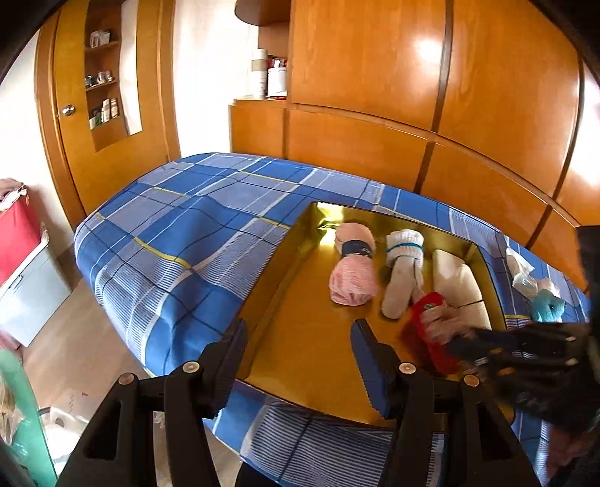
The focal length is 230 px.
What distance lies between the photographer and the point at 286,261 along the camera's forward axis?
28.3 centimetres

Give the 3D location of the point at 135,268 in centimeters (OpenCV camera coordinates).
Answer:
(-24.1, 1.0, 28.0)

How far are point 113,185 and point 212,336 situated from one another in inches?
63.45

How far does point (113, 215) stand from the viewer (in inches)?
15.42

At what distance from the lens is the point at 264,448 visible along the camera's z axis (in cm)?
15.0

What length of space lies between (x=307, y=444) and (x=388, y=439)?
0.234 ft

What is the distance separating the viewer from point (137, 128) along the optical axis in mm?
1114

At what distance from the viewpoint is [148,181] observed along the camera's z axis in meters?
0.517

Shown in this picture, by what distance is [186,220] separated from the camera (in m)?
0.358

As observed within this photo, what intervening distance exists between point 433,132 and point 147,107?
172.7 cm

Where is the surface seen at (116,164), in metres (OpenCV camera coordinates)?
(-1.233, -0.659, 1.097)

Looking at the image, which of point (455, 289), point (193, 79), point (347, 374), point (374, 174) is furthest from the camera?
point (193, 79)

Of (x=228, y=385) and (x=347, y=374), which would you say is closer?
(x=228, y=385)

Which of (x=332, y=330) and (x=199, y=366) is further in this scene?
(x=332, y=330)

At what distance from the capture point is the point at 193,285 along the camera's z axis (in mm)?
262

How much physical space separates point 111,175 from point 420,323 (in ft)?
5.801

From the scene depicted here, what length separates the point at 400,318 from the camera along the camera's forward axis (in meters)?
0.244
